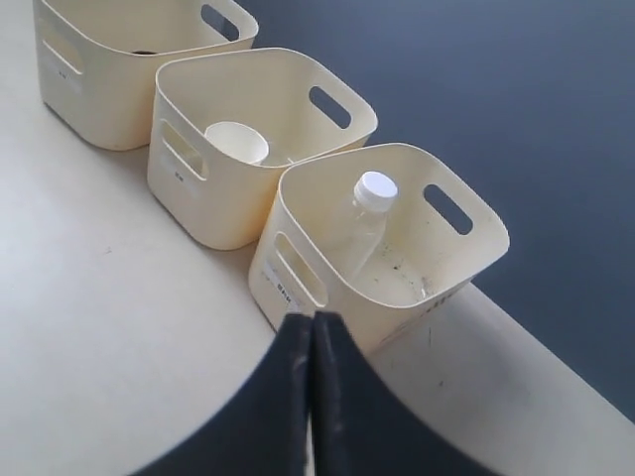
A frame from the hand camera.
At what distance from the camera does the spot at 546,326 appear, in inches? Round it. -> The z-distance from the camera to the spot at 546,326 is 39 inches.
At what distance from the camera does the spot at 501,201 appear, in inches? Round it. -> The z-distance from the camera to the spot at 501,201 is 37 inches.
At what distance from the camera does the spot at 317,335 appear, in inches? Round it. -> The z-distance from the camera to the spot at 317,335 is 4 inches.
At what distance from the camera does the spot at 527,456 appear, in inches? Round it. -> The z-distance from the camera to the spot at 527,456 is 21 inches.
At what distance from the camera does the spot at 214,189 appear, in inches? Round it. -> The z-distance from the camera to the spot at 214,189 is 19 inches.
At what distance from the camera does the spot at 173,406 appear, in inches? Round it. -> The z-distance from the camera to the spot at 173,406 is 16 inches.
